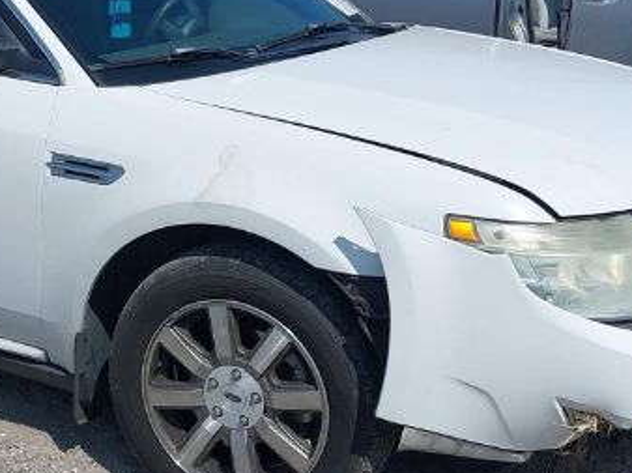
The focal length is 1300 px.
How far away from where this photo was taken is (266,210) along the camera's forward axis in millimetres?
3246

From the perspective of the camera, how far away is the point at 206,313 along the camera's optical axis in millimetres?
3412

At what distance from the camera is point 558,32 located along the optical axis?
23.7ft

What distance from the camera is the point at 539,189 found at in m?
3.16

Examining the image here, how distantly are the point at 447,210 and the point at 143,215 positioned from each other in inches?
31.9

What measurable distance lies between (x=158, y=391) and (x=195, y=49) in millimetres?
1025

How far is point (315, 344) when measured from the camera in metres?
3.26

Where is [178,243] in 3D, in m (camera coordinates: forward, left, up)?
(3.49, 0.37, -0.02)

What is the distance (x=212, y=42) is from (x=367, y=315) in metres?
1.14

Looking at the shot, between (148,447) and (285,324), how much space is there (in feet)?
1.97

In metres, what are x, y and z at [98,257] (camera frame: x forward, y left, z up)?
(3.50, 0.59, -0.06)

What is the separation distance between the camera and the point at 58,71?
3570 mm

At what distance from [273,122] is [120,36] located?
71 centimetres

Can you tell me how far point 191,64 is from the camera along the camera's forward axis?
372 cm

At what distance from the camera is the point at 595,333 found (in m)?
3.13

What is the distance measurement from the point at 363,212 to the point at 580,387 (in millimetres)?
640

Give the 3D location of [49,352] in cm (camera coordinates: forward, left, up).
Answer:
(369, 76, -33)

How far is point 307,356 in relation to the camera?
10.8ft
